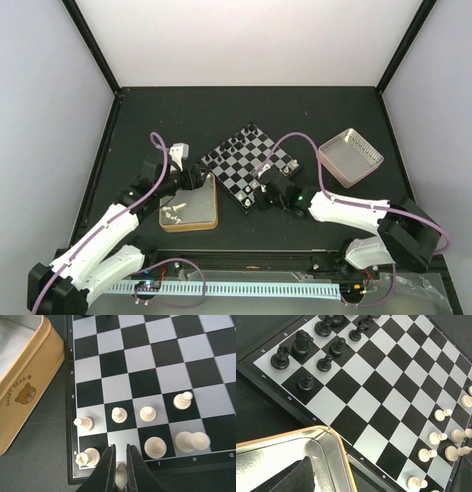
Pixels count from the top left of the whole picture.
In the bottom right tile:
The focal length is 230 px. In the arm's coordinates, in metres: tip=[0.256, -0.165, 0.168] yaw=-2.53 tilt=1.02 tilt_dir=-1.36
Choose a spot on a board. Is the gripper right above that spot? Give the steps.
Board: pixel (380, 390)
Where the gripper would land: (298, 490)
Gap right in the picture ≈ 0.075 m
Gap up in the picture ≈ 0.117 m
Picture right, in the arm's axes = (cos(yaw), sin(yaw)) = (cos(-2.53), sin(-2.53)) = (-0.819, -0.574)
Picture up, in the arm's axes = (-sin(yaw), cos(yaw)) = (0.574, -0.819)
Move = gap right × picture right + gap up × picture up = 0.075 × (-0.819, -0.574) + 0.117 × (0.574, -0.819) = (0.006, -0.139) m
Target = tip + move = (0.256, -0.165) + (0.006, -0.139) = (0.262, -0.304) m
Distance to move = √(0.006² + (-0.139)²) = 0.139 m
Lined up (within 0.02 m)? 0.139 ≥ 0.02, so no
